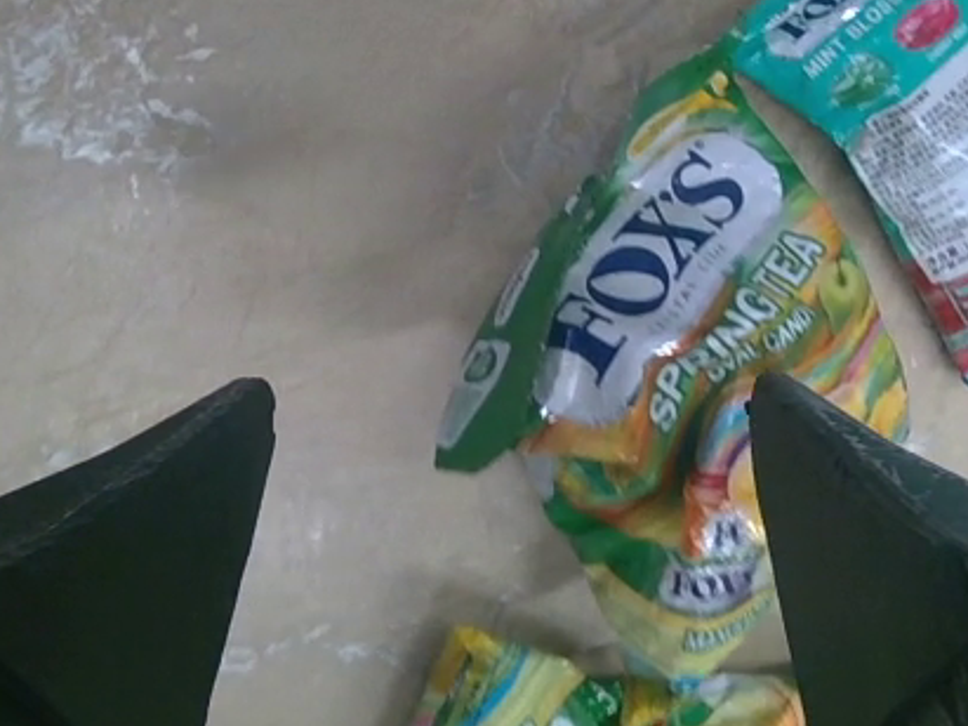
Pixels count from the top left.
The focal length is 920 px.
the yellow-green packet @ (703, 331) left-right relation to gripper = right
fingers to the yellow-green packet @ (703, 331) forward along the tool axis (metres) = 0.048
